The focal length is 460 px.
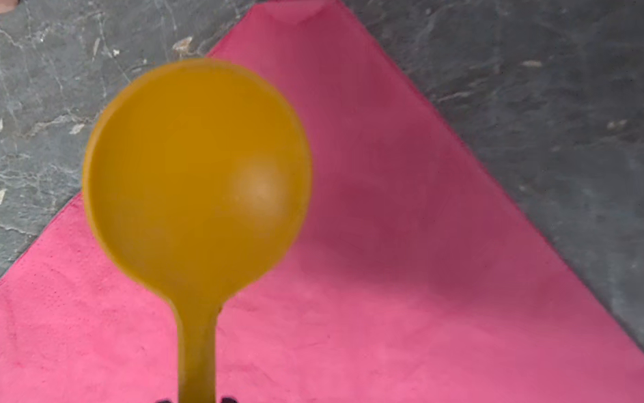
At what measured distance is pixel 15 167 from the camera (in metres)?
0.148

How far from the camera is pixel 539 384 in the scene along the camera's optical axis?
150mm

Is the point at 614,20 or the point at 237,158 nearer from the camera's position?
the point at 237,158

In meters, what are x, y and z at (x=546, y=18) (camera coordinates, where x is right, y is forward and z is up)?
(0.055, 0.136, 0.045)

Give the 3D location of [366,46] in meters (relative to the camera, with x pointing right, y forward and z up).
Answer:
(0.011, 0.134, 0.041)

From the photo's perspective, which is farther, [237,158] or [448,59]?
[448,59]

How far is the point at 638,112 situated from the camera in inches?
5.50

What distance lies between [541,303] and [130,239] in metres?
0.115

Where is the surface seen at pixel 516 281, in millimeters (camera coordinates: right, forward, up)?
(50, 145, -20)

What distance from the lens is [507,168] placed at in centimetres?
14.3

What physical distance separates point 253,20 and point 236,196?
0.071 metres

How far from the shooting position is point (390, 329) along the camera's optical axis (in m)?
0.149

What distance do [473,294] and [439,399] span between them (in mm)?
32

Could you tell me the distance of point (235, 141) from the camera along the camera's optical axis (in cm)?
7.8

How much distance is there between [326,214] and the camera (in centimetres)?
14.4

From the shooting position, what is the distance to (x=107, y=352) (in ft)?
0.505

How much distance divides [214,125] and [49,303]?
0.121 m

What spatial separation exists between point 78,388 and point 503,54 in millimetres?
172

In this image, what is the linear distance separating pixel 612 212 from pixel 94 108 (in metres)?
0.153

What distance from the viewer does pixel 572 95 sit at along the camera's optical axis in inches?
5.49

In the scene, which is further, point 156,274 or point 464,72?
point 464,72
